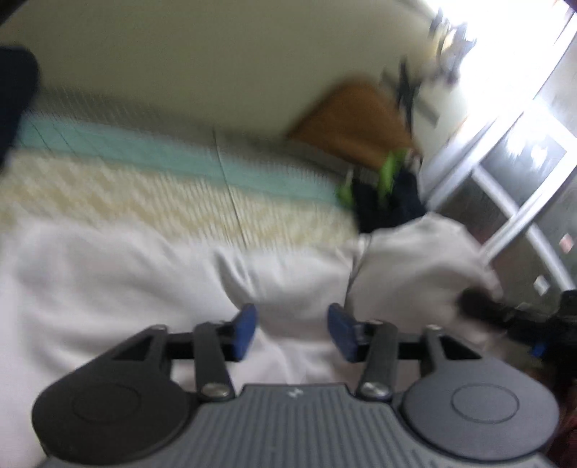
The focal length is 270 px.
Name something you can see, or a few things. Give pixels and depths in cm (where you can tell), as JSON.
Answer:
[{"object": "white garment", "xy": [108, 274]}, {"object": "chevron bedspread", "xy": [108, 187], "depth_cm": 20.1}, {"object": "brown headboard", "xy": [353, 115], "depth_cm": 45.2}]

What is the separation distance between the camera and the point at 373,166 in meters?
0.549

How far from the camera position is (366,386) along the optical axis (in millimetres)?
61

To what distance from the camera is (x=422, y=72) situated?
41.1 cm

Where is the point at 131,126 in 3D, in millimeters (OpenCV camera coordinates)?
(-215, -161, 285)

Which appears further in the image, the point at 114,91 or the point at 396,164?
the point at 396,164

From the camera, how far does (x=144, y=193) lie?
224mm

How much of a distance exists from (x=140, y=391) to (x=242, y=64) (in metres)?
0.422

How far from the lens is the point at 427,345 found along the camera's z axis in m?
0.080

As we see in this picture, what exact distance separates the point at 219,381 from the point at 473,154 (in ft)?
2.613

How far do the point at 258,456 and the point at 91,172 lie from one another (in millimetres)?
270

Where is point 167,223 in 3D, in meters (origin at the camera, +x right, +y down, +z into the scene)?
(-0.109, -0.021, 0.216)

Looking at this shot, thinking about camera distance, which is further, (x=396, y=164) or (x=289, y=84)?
(x=396, y=164)

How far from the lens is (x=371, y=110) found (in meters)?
0.452

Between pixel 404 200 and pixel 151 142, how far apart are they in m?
0.380

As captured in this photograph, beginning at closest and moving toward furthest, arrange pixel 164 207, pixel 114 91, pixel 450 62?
1. pixel 164 207
2. pixel 114 91
3. pixel 450 62

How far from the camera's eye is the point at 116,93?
285 millimetres

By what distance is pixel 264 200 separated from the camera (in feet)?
1.082
